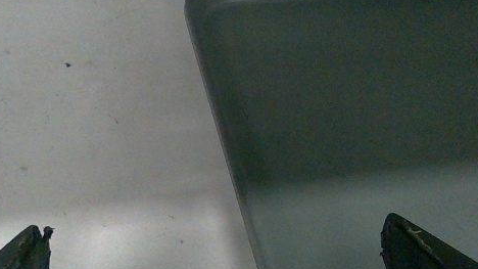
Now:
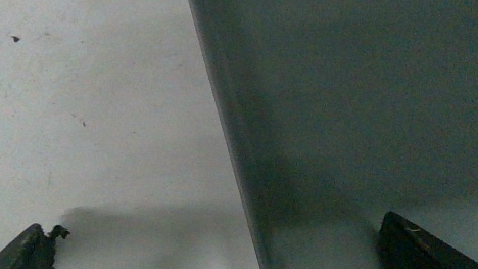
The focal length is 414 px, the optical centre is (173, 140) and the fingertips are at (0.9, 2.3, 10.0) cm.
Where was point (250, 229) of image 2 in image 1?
[233, 183]
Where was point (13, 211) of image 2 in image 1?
[68, 175]
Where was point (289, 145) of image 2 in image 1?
[259, 125]
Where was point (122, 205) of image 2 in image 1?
[143, 174]
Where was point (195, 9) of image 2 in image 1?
[195, 47]
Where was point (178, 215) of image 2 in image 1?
[183, 180]
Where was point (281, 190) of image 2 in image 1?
[254, 154]
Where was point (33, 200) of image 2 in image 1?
[81, 169]
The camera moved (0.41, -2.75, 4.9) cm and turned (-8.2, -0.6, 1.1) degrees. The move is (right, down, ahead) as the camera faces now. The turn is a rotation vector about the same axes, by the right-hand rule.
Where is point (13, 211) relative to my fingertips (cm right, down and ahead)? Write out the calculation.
In image 1: (68, 175)
Lens distortion: small
With the camera's turn undone = (68, 175) rotated by (8.2, 0.6, -1.1) degrees = (73, 118)
Disparity in y = 118 - 211 = -93 px
Pixels from centre = 118 - 140 = -22 px
Depth = (focal length × move down - pixels from centre × move ahead) / disparity = (414 × (-2.75) - (-22) × 4.9) / (-93) = (-1138.5 - (-107.8)) / (-93) = -1030.7 / (-93) = 11.1 cm
Right of the camera = (x - centre x) × depth / focal length = (13 - 173) × 11.1 / 414 = -4.3 cm
Down from the camera = (y - centre y) × depth / focal length = (211 - 140) × 11.1 / 414 = 1.9 cm
Offset = (right, down, depth) - fingertips = (-4.3, 1.9, 11.1) - (0.9, 2.3, 10.0) = (-5.2, -0.4, 1.1) cm
Between the fingers? no
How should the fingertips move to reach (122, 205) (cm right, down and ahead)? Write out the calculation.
In image 1: (143, 174)
Lens distortion: small
With the camera's turn undone = (143, 174) rotated by (8.2, 0.6, -1.1) degrees = (147, 115)
Disparity in y = 115 - 205 = -90 px
Pixels from centre = 115 - 140 = -25 px
Depth = (focal length × move down - pixels from centre × move ahead) / disparity = (414 × (-2.75) - (-25) × 4.9) / (-90) = (-1138.5 - (-122.5)) / (-90) = -1016 / (-90) = 11.3 cm
Right of the camera = (x - centre x) × depth / focal length = (122 - 173) × 11.3 / 414 = -1.4 cm
Down from the camera = (y - centre y) × depth / focal length = (205 - 140) × 11.3 / 414 = 1.8 cm
Offset = (right, down, depth) - fingertips = (-1.4, 1.8, 11.3) - (0.9, 2.3, 10.0) = (-2.3, -0.5, 1.3) cm
Between the fingers? maybe
